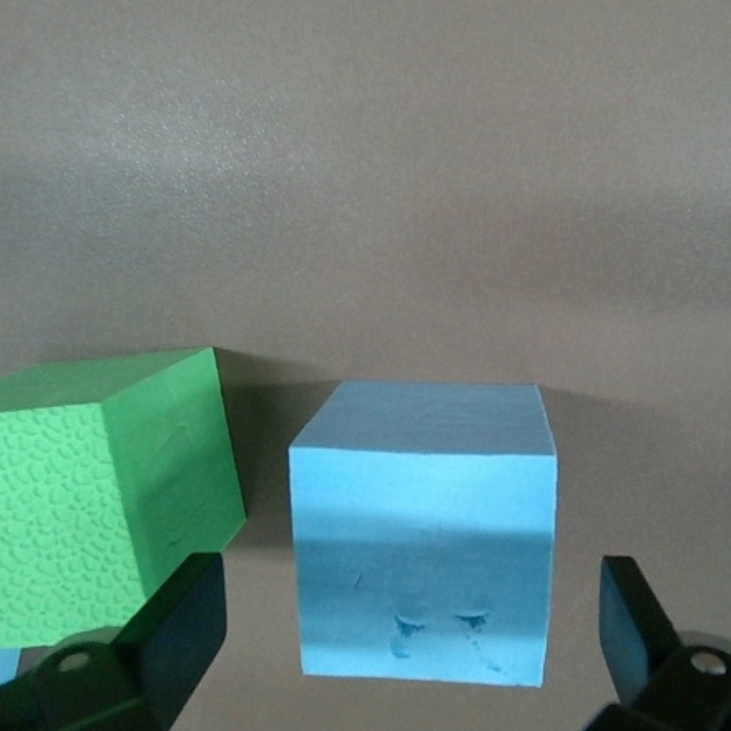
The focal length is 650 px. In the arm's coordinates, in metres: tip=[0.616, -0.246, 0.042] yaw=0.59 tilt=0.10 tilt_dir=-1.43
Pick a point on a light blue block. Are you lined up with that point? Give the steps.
Light blue block: pixel (422, 525)
Where the gripper would land: (411, 592)
Error right in the image ~ 0.004 m
Error up in the image ~ 0.025 m
Image right, in the arm's axes = (cos(yaw), sin(yaw)) = (cos(0.59), sin(0.59)) = (0.831, 0.556)
Image up, in the arm's axes = (-sin(yaw), cos(yaw)) = (-0.556, 0.831)
Move = error right * image right + error up * image up = 0.004 * (0.831, 0.556) + 0.025 * (-0.556, 0.831) = (-0.011, 0.023) m
Goal = tip + move = (0.616, -0.246) + (-0.011, 0.023) = (0.605, -0.223) m
Length of the move = sqrt((-0.011)**2 + 0.023**2) = 0.025 m
Lined up (within 0.02 m)? 0.025 >= 0.02, so no
